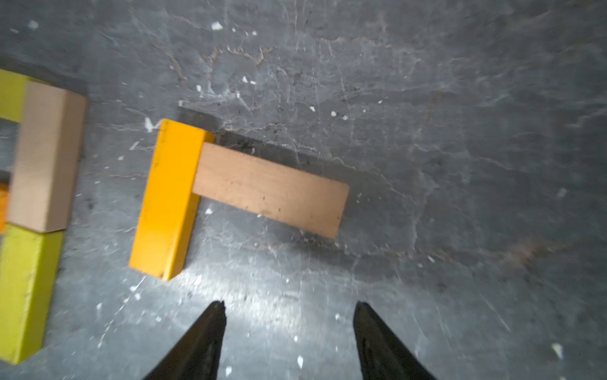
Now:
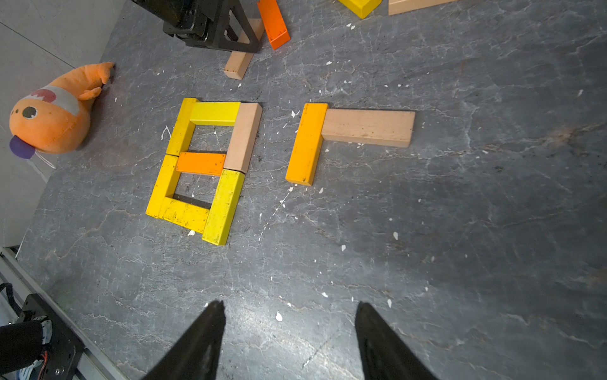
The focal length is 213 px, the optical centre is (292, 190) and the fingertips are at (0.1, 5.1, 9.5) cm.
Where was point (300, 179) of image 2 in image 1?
[155, 272]
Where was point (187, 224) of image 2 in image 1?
out of view
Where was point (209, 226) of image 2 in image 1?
out of view
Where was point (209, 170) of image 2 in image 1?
out of view
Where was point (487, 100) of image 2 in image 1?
[451, 176]
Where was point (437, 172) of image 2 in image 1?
[366, 278]
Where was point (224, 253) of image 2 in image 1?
[42, 361]
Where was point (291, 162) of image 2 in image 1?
[138, 235]
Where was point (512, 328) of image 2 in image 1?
out of view
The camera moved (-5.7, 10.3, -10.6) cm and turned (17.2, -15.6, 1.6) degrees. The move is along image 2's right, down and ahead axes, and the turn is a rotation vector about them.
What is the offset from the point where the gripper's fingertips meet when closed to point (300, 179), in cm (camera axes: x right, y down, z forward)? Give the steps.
Match in image 1: (155, 272)
Lens distortion: small
Without the rotation = (155, 272) rotated by (-17.2, 15.6, -1.6) degrees = (214, 343)
Shift in y = 343 - 179 = 164 px
Pixels from centre = 343 - 190 = 153 px
Depth = (focal length * move down - pixels from centre * move ahead) / shift = (213 * 10.3 - 153 * (-10.6)) / 164 = (2193.9 - (-1621.8)) / 164 = 3815.7 / 164 = 23.3 cm
Right of the camera = (x - centre x) * depth / focal length = (300 - 292) * 23.3 / 213 = 0.9 cm
Down from the camera = (y - centre y) * depth / focal length = (179 - 190) * 23.3 / 213 = -1.2 cm
From the fingertips = (right, down, depth) - fingertips = (0.9, -1.2, 23.3) - (0.1, 5.1, 9.5) = (0.8, -6.3, 13.8) cm
Between the fingers? no
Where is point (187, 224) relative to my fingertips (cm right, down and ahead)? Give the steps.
Match in image 1: out of view, so can't triangulate
Depth: about 28.6 cm
Right of the camera: about -14.1 cm
Down from the camera: about 4.3 cm
From the fingertips = (right, down, depth) - fingertips = (-14.1, 4.3, 28.6) - (0.1, 5.1, 9.5) = (-14.2, -0.8, 19.1) cm
Between the fingers? no
